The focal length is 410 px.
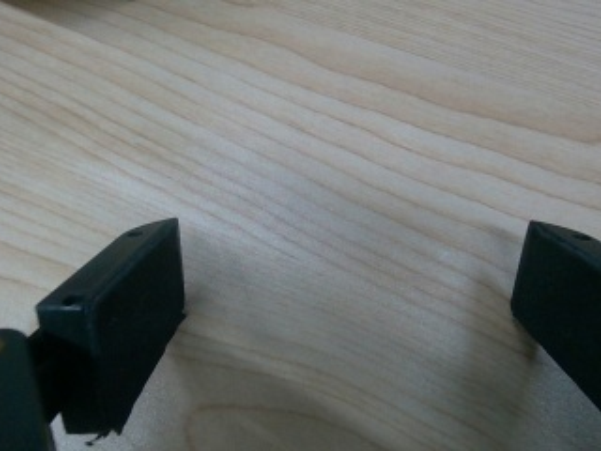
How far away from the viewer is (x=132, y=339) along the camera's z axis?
70mm

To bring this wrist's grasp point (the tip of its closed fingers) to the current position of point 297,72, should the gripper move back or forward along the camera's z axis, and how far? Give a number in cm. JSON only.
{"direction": "forward", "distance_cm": 2.5}

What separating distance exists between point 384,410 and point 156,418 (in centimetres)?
5.0

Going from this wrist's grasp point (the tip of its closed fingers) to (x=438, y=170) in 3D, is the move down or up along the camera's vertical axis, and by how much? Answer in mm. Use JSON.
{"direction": "up", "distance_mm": 25}

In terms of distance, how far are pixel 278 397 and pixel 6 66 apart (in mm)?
143

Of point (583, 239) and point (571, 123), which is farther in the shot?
point (571, 123)

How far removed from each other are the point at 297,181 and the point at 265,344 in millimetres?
46

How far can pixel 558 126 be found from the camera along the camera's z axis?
0.410ft

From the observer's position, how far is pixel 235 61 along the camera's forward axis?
0.140 metres

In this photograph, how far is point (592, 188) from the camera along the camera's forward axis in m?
0.114

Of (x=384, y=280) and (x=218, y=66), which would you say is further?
(x=218, y=66)

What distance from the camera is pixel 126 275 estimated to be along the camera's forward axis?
0.223 ft

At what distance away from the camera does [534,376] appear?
0.301 ft

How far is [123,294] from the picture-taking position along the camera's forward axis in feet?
0.218

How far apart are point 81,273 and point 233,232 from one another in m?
0.047

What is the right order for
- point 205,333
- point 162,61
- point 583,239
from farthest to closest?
1. point 162,61
2. point 205,333
3. point 583,239

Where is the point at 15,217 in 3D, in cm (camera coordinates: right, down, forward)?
(-7.9, -0.2, 11.3)

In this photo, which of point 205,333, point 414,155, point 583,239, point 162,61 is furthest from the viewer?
point 162,61

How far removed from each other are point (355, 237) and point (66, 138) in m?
0.093

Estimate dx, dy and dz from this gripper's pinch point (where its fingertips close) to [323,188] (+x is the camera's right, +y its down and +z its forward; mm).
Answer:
(-4, -19, 4)

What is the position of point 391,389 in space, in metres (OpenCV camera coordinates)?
(0.021, 0.037, 0.091)

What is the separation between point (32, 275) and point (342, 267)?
8.0 centimetres

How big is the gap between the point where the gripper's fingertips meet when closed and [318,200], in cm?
1.7

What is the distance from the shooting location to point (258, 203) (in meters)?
0.114

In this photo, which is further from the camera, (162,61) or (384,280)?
(162,61)

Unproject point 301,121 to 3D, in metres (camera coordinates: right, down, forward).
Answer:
(0.000, -0.033, 0.127)

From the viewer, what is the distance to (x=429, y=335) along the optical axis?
0.097 meters
